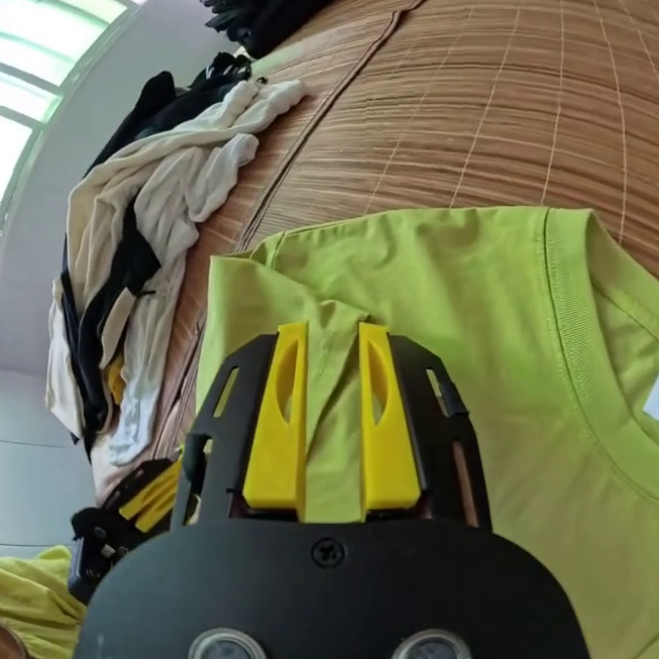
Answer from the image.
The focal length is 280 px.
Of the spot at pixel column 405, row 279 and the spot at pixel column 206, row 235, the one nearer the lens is the spot at pixel column 405, row 279.
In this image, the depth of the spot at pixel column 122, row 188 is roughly 0.338m.
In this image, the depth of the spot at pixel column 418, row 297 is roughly 0.176m.
